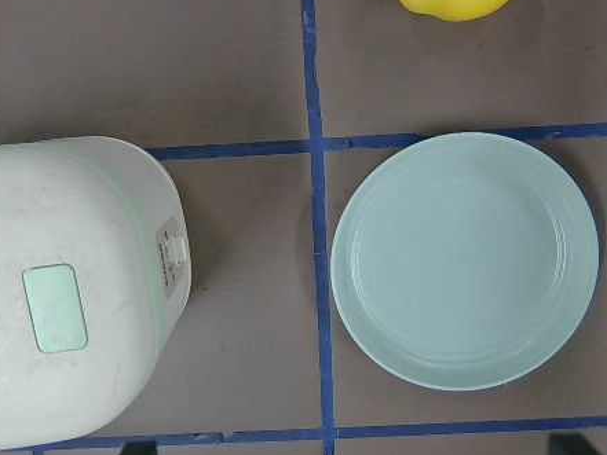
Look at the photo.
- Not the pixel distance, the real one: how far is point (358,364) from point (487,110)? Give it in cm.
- The Euclidean distance from point (358,364) to point (487,110) measures 22.7 centimetres.
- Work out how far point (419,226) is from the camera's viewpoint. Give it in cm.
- Relative to the camera, point (419,226) sits at a depth of 49.0 centimetres.
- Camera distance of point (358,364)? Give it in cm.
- Looking through the camera, point (358,364) is about 52.5 centimetres away.
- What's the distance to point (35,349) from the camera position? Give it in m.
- The camera sees point (35,349) at a depth of 0.326 metres.
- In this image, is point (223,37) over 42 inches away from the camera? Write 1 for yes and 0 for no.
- 0
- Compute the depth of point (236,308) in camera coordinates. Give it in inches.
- The depth of point (236,308) is 20.3 inches.
